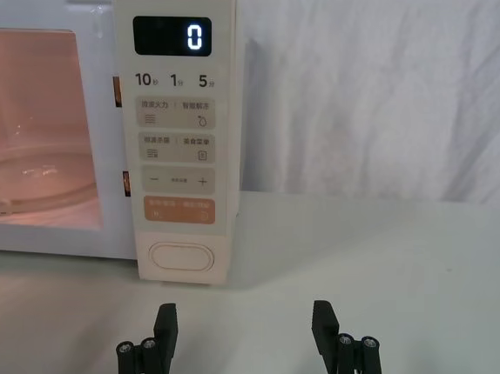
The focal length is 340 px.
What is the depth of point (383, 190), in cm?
61.4
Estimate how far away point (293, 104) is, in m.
0.565
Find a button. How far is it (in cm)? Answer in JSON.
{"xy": [183, 257], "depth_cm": 30.2}
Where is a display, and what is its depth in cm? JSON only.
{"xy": [160, 36], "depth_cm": 22.9}
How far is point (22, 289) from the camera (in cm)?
31.9
